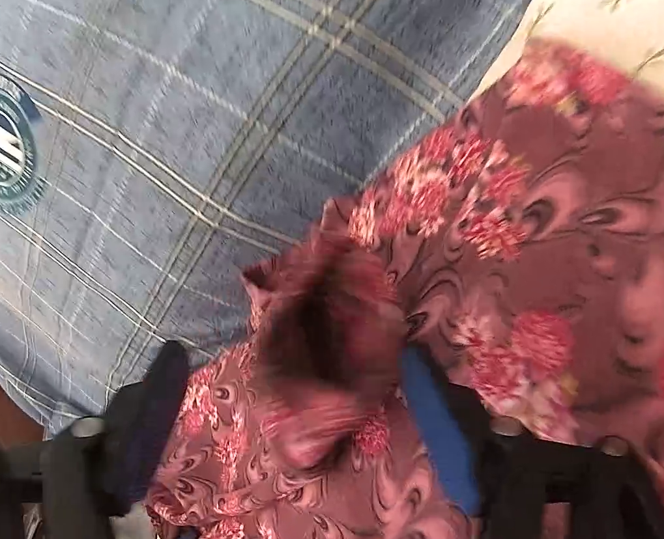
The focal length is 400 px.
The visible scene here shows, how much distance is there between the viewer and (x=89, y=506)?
0.184 ft

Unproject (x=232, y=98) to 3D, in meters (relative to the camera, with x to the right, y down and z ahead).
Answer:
(-0.058, -0.103, 0.222)

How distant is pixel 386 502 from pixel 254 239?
0.672 ft

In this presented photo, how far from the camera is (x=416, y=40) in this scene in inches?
7.66

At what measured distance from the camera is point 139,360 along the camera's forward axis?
38.8 cm

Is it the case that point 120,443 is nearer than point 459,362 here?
Yes

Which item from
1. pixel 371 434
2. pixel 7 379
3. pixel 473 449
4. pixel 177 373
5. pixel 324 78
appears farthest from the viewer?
pixel 7 379

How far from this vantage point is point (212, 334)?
351 mm

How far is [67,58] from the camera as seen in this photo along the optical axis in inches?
8.21

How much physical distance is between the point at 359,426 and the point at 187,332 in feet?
0.806

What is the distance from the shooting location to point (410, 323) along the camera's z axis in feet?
0.507

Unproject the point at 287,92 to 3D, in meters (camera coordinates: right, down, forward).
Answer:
(-0.024, -0.103, 0.218)

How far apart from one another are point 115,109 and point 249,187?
0.111 metres

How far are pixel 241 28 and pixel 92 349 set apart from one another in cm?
37.2

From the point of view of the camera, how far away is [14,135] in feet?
0.804

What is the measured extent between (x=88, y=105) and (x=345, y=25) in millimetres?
186

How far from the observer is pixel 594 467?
0.065 meters

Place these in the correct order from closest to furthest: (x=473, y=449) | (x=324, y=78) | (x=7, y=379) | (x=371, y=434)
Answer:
(x=473, y=449)
(x=371, y=434)
(x=324, y=78)
(x=7, y=379)

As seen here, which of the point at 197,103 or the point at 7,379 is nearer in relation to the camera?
the point at 197,103

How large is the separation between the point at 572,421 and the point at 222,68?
23.8cm

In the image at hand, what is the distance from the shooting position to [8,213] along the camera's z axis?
295mm

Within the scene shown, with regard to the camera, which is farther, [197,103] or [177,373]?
[197,103]

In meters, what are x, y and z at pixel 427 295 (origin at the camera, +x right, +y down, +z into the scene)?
(0.037, 0.010, 0.153)
